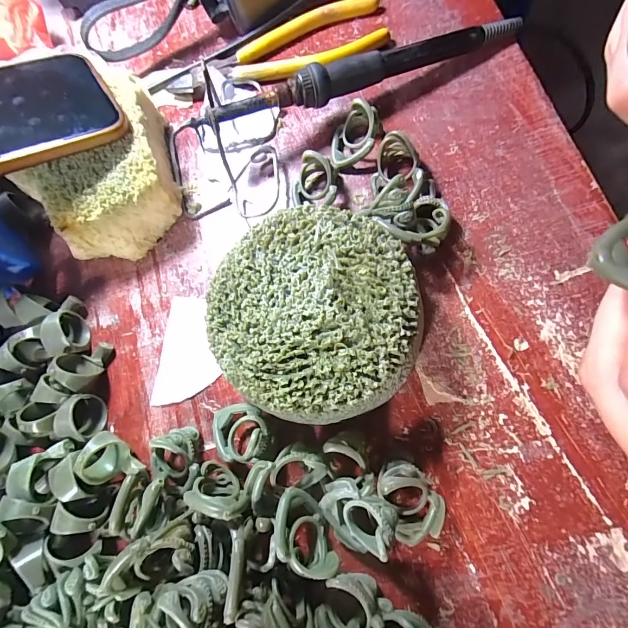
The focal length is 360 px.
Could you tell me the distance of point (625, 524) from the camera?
15.9 cm

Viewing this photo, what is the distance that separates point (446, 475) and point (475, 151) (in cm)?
18.4

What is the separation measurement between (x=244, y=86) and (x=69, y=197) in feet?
0.460

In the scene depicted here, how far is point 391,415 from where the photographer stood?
18.7cm

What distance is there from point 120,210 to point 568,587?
292 millimetres

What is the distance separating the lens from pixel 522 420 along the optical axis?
0.176 metres

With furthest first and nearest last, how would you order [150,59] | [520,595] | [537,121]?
[150,59] > [537,121] > [520,595]

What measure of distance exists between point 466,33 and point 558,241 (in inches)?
5.51

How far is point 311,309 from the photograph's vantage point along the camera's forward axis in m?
0.161

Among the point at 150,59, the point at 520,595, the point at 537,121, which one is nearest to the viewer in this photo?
the point at 520,595

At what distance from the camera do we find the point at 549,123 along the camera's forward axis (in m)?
0.212

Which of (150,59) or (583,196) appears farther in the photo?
(150,59)

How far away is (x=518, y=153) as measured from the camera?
8.29 inches

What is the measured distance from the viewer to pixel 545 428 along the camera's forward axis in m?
0.173

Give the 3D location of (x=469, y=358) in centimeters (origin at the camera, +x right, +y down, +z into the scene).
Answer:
(8.1, 2.3, 18.8)

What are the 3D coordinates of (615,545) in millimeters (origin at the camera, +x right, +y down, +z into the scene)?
(132, 102, 158)

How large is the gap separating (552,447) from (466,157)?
0.165m

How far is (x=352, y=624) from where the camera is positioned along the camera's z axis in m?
0.162

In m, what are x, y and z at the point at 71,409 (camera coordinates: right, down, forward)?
(-0.134, 0.053, 0.198)

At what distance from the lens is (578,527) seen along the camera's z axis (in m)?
0.161

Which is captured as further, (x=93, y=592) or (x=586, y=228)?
(x=586, y=228)

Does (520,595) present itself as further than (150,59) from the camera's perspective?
No

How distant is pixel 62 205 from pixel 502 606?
30.3 centimetres
